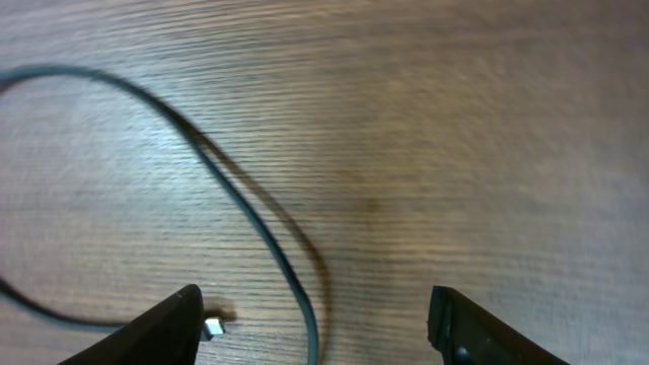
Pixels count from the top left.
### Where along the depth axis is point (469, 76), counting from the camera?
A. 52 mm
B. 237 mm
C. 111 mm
C

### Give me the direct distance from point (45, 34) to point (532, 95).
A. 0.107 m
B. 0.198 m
B

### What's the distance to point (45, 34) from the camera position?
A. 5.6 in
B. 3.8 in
A

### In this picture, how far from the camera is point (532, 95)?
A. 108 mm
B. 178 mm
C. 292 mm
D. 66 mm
A

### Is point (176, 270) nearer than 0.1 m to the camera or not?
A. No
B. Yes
A

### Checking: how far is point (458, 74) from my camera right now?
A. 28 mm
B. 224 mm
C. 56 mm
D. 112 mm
D

